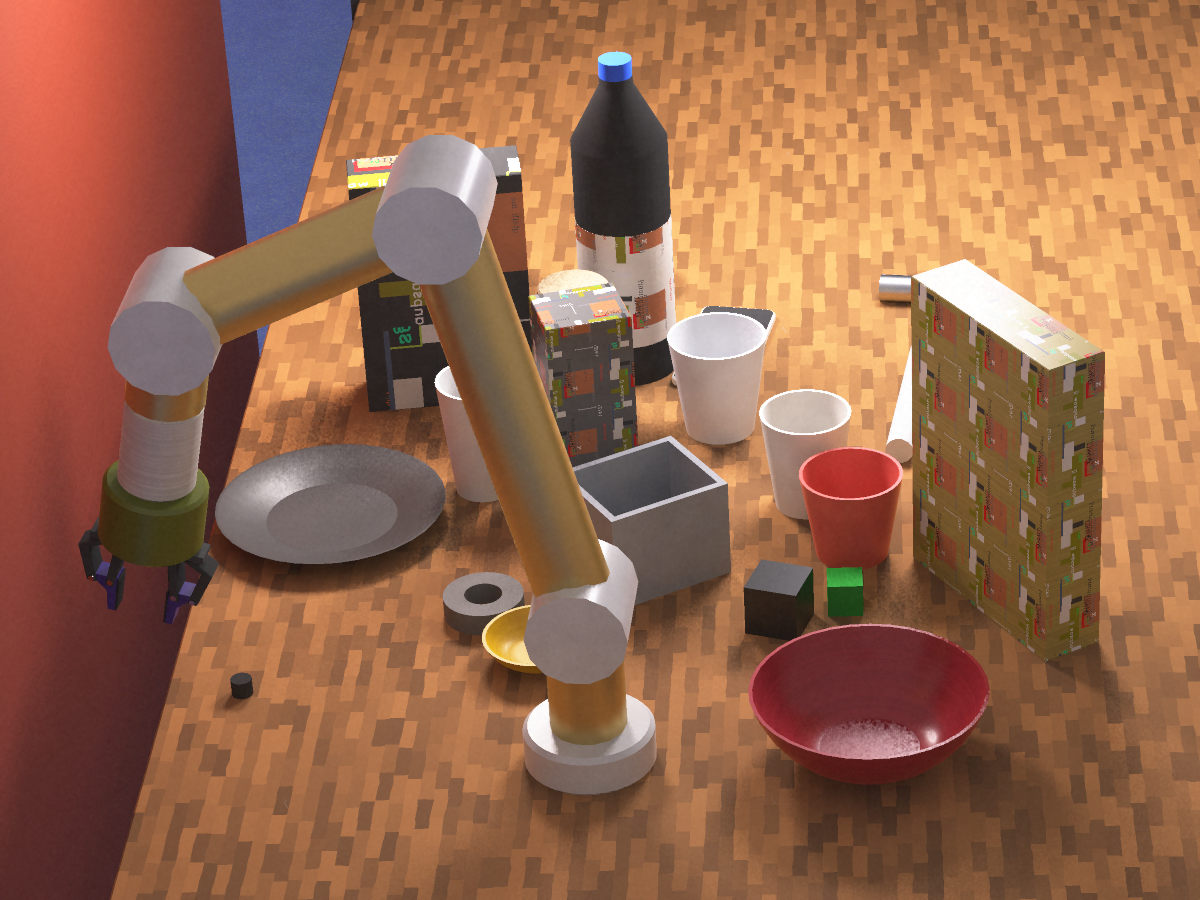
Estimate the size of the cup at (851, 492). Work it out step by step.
Actual size: about 10.5 cm
Edges: (851, 447), (851, 566)
Size in the image = 566 - 447 = 119 px
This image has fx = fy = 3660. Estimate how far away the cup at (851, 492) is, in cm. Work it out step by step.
Depth = focal length * actual size / size in the image = 3660 * 10.5 / 119 = 322.9 cm
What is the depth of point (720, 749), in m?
2.878
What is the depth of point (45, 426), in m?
3.300
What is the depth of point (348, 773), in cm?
287.6
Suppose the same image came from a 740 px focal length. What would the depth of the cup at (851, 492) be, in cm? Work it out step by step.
Depth = focal length * actual size / size in the image = 740 * 10.5 / 119 = 65.3 cm
